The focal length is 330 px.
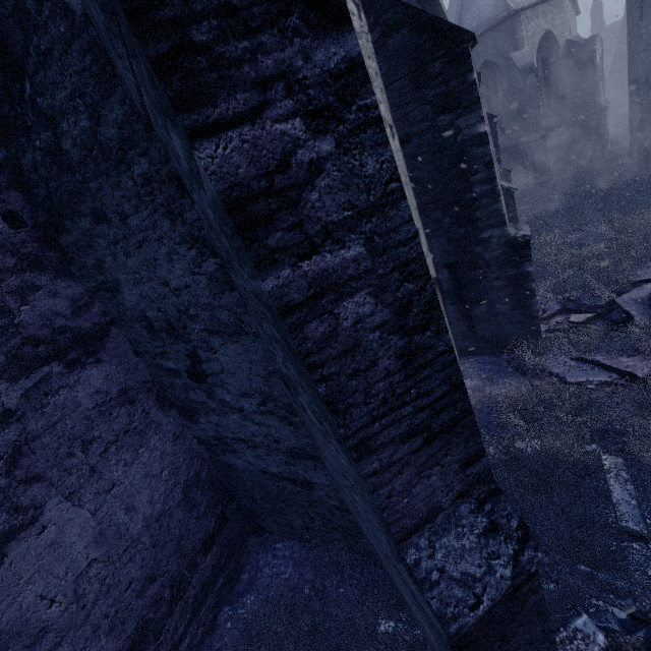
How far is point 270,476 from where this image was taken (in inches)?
150

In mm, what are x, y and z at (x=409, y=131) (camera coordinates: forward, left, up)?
(5078, -1309, 3023)

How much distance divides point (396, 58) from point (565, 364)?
534 cm

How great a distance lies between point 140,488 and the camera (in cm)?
350

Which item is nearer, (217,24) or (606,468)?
(217,24)

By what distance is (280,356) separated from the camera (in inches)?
80.4

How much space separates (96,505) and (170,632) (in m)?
1.72

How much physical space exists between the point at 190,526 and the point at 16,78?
448cm

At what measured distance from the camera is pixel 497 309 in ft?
19.5

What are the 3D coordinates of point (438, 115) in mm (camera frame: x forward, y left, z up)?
(4820, -1680, 3111)

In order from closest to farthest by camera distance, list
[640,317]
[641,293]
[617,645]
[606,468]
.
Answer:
[617,645]
[606,468]
[640,317]
[641,293]

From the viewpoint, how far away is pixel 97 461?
3205mm

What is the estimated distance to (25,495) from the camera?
2750 millimetres

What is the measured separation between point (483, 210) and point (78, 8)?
519cm

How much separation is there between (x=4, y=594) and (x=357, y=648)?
3007 millimetres

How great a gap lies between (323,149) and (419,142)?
15.9 ft

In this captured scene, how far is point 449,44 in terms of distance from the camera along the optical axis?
4.35 metres

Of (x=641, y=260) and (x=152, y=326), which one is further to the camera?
(x=641, y=260)

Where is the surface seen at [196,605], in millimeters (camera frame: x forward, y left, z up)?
(3807, 1505, -3277)

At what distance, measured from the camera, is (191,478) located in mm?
3984

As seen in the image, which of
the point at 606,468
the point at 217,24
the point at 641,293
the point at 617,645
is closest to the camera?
the point at 217,24

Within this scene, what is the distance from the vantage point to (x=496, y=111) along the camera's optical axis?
1700 centimetres

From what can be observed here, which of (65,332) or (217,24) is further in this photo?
(65,332)
